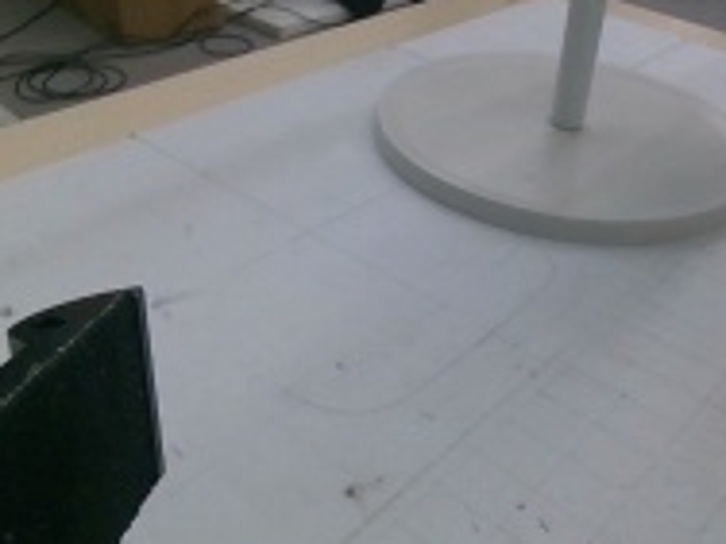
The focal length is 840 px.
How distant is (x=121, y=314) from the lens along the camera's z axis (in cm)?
8.4

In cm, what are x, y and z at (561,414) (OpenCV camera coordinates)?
(7.1, 5.1, 29.2)

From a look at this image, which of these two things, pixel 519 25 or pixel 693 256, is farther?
pixel 519 25

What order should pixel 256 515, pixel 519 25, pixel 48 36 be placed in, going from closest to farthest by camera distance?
1. pixel 256 515
2. pixel 519 25
3. pixel 48 36

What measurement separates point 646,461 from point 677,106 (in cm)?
28.8

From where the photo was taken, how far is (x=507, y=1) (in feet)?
2.284

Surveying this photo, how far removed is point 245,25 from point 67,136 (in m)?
2.038

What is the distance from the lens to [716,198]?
15.72 inches

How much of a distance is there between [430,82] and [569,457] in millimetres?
286

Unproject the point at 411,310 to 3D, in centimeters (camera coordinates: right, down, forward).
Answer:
(2.0, 1.6, 33.8)

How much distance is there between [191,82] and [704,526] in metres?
0.391

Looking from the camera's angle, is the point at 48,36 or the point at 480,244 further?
the point at 48,36

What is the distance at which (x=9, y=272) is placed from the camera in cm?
34.9

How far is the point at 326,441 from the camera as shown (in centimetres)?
27.8

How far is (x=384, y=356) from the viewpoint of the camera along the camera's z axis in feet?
1.029

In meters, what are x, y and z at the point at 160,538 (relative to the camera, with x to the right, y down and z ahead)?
(-0.057, 0.076, 0.245)

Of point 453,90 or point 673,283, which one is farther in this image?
point 453,90

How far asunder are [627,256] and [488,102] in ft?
0.475

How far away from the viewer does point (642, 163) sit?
42.7cm

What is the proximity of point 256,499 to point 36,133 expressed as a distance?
0.912ft

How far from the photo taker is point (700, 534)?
0.250m

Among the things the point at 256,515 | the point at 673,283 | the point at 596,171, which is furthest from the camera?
the point at 596,171

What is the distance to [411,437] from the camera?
28.1 cm
